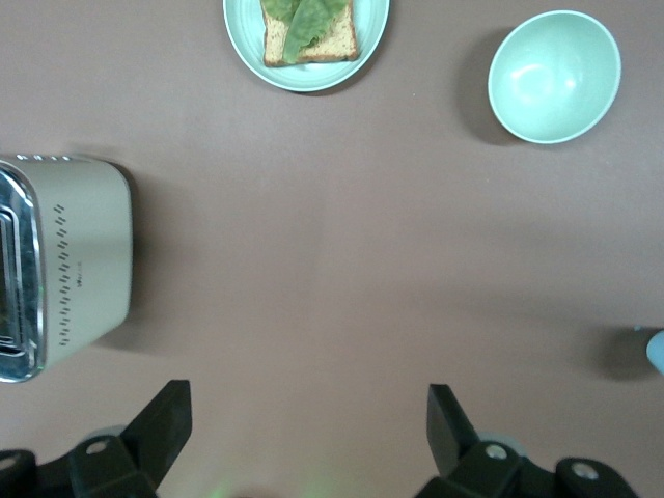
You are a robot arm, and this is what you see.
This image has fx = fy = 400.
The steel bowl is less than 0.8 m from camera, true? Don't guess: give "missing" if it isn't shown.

missing

